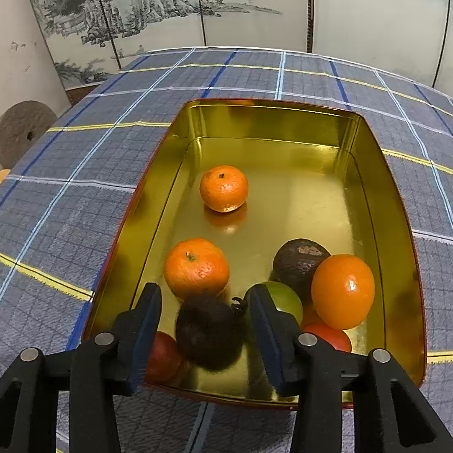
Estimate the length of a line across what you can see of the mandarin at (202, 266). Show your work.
Actual span ≈ 3.9 cm
Edge pixels: (163, 271), (227, 264)
Apparent span = √((227 − 163)² + (271 − 264)²) = 64 px
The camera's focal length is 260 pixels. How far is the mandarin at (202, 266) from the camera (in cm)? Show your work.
Distance = focal length × actual span / apparent span = 260 × 3.9 / 64 = 15.8 cm
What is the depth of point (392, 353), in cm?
11.1
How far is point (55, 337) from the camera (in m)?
0.156
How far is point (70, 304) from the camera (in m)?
0.172
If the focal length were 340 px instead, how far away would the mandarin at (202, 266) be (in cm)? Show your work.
Distance = focal length × actual span / apparent span = 340 × 3.9 / 64 = 20.7 cm
